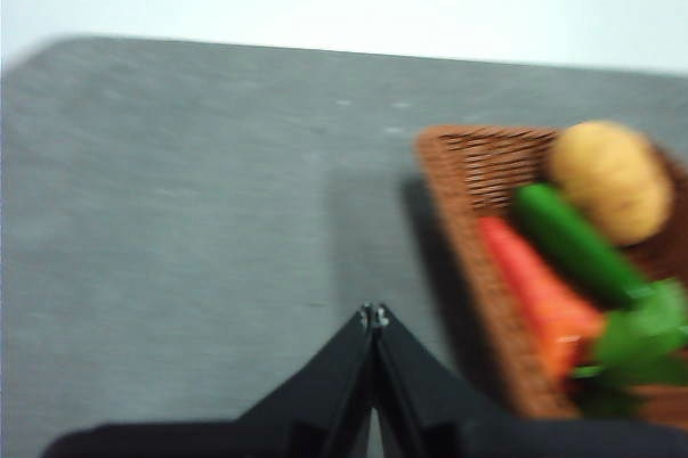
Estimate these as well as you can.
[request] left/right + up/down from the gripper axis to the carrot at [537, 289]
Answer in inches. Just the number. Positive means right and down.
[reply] [3.3, 2.1]
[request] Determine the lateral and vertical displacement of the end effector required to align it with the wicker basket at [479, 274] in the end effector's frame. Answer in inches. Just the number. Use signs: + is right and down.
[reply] [1.9, 1.5]
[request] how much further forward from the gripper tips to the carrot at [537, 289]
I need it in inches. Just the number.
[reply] 4.6
